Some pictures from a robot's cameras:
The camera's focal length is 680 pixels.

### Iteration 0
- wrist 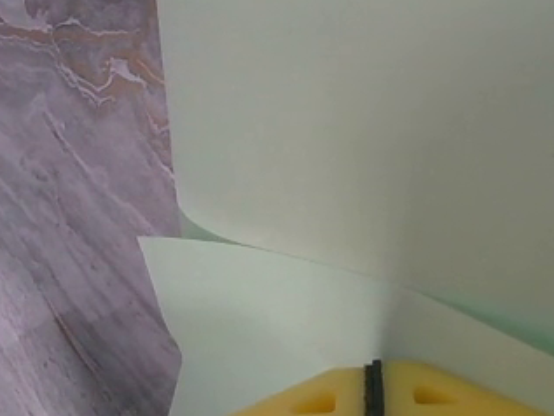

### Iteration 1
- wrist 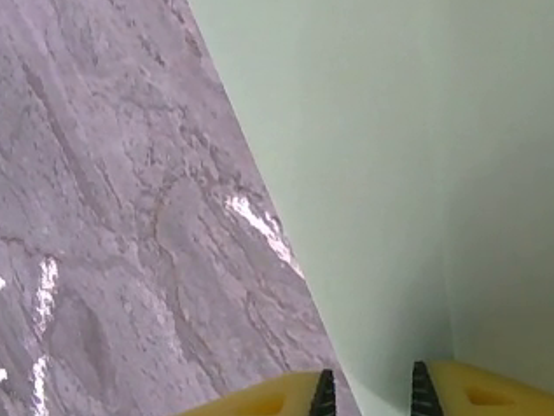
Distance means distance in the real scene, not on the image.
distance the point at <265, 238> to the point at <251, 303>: 14 mm
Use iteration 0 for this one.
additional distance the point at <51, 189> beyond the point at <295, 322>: 57 mm
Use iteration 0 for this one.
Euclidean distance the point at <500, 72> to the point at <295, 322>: 55 mm
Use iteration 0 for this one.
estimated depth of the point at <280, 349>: 114 mm
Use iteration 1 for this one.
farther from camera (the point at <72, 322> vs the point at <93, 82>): The point at <72, 322>
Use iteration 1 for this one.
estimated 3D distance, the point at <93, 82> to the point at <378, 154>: 77 mm
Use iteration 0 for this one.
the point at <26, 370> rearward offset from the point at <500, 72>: 153 mm
